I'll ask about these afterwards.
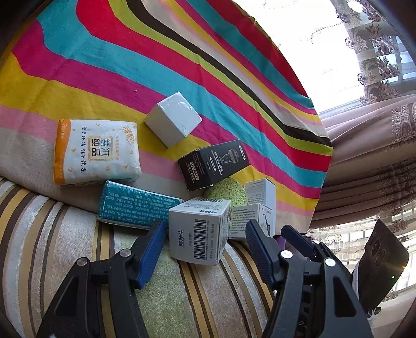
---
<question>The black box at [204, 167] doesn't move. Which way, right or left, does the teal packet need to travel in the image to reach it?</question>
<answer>right</answer>
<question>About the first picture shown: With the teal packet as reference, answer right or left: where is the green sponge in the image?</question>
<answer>right</answer>
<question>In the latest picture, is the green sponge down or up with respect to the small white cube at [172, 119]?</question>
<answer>down</answer>
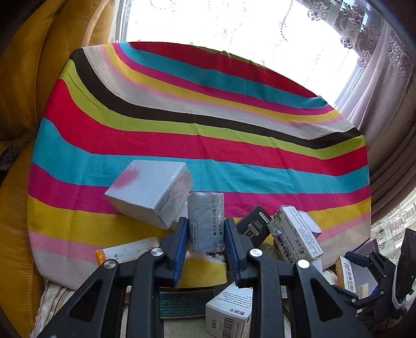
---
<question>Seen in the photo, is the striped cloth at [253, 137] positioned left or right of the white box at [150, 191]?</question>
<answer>right</answer>
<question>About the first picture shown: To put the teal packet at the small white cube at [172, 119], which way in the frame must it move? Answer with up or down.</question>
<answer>up</answer>
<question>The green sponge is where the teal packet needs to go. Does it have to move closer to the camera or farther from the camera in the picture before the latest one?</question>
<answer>farther</answer>
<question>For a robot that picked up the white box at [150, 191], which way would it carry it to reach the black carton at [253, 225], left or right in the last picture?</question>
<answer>right</answer>
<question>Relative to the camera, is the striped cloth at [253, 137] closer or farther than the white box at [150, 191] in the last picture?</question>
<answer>farther</answer>
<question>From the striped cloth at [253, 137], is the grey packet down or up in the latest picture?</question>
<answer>down</answer>
